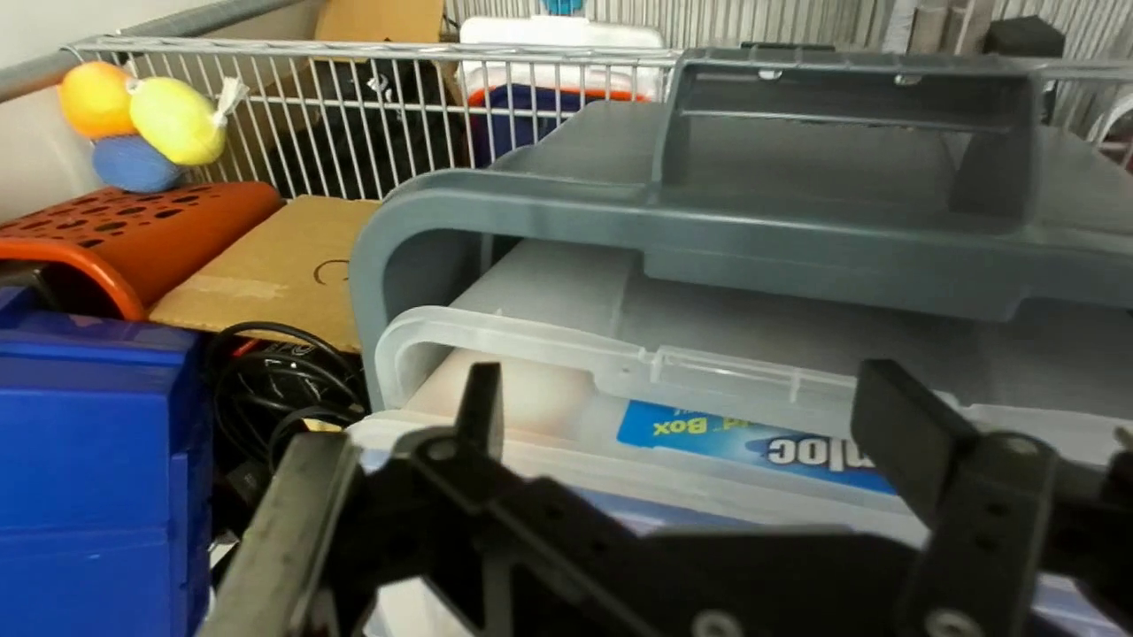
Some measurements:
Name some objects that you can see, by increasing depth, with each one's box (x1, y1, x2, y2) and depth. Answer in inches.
gray plastic drawer unit: [351, 49, 1133, 360]; 9.2 in
clear plastic storage box: [351, 240, 1133, 544]; 10.9 in
white plastic container: [374, 241, 1133, 464]; 11.8 in
blue plastic box: [0, 288, 212, 637]; 15.4 in
black cable: [203, 321, 368, 469]; 16.9 in
orange plastic basket: [0, 182, 282, 320]; 19.8 in
cardboard box: [150, 196, 377, 352]; 20.6 in
white plastic container: [458, 16, 665, 101]; 22.0 in
yellow toy ball: [130, 77, 247, 166]; 23.2 in
orange toy ball: [58, 61, 137, 139]; 23.4 in
blue toy ball: [92, 135, 181, 193]; 24.3 in

